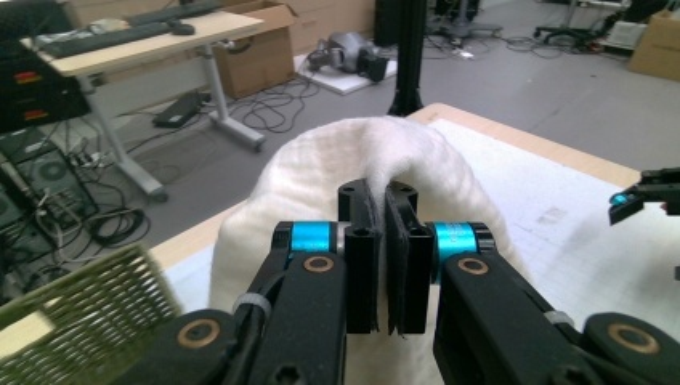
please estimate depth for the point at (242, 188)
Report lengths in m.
1.628
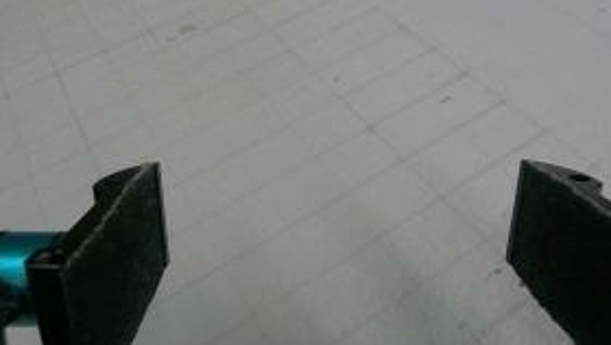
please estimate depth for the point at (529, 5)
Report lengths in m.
0.215
